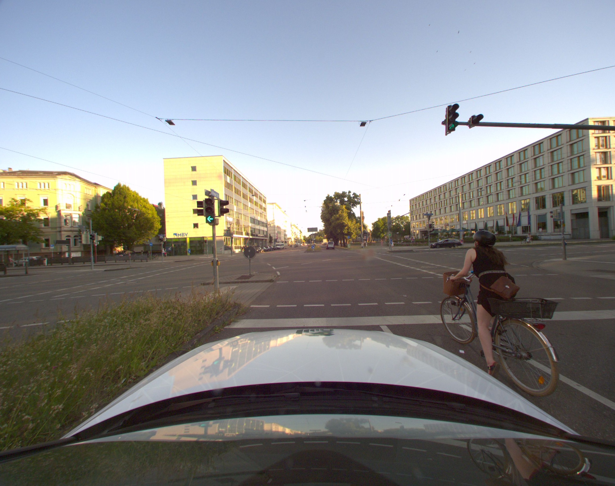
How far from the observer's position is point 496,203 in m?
66.8

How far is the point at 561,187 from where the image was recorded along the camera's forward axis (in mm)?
49201

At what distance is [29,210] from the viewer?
128 feet

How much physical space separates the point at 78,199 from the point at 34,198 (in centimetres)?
605

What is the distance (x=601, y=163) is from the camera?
43.6m

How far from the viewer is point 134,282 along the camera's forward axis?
12.6 m

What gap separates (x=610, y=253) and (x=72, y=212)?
241 ft

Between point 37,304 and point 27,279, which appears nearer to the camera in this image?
point 37,304

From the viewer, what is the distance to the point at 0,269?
1911 cm

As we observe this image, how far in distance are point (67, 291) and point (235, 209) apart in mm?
52172

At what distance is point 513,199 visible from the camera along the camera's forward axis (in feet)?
200

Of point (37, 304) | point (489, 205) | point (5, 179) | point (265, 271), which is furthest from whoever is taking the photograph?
point (489, 205)

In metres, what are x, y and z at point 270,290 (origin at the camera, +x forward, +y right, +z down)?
(7.97, -1.42, 1.66)

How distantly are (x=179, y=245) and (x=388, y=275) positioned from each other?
5493 centimetres

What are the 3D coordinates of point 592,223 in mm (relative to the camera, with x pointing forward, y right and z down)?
(43965, 53582, -3334)

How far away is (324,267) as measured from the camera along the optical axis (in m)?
15.0

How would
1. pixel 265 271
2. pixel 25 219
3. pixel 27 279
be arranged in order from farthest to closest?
pixel 25 219, pixel 27 279, pixel 265 271

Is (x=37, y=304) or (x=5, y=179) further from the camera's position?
(x=5, y=179)

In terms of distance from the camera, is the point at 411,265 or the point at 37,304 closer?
the point at 37,304

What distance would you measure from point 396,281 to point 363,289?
220 centimetres

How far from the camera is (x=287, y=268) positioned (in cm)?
1517

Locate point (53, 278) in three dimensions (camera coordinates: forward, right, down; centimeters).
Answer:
(1650, -1849, 259)

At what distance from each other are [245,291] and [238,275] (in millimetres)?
4160
